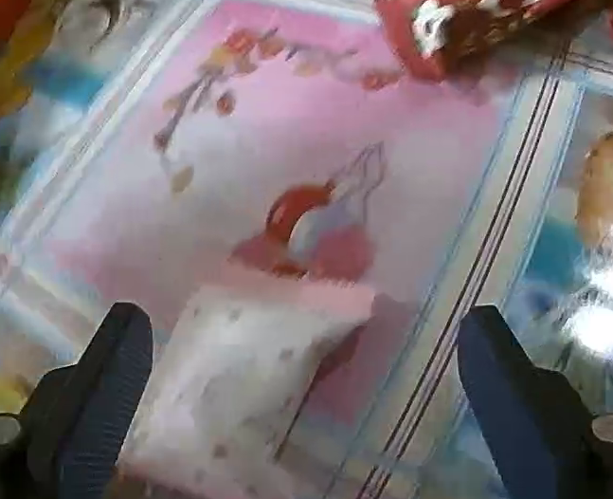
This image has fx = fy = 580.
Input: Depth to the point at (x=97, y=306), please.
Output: ~17.3cm.
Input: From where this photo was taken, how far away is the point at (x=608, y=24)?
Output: ~17.6cm.
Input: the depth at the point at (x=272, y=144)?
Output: ~18.5cm.
